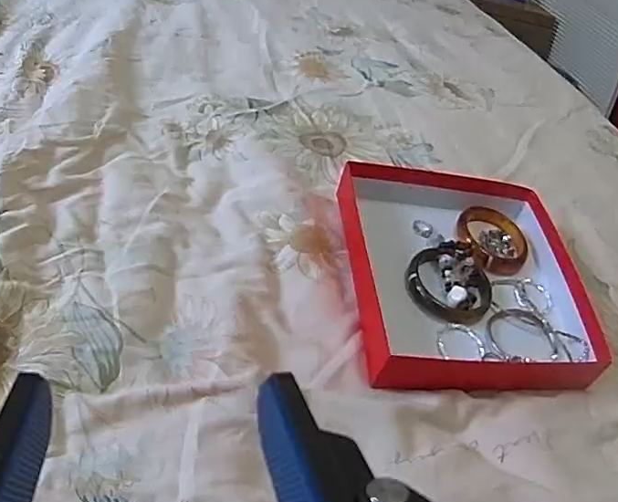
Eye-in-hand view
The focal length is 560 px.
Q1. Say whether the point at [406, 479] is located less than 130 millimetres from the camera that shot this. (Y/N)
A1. N

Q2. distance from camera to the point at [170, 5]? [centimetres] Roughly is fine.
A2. Roughly 82 centimetres from the viewpoint.

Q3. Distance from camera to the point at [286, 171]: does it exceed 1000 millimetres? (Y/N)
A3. N

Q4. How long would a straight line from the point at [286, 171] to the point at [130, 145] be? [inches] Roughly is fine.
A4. Roughly 6 inches in a straight line.

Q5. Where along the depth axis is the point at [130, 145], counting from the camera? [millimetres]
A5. Roughly 516 millimetres.

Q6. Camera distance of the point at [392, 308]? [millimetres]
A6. It's 433 millimetres away.

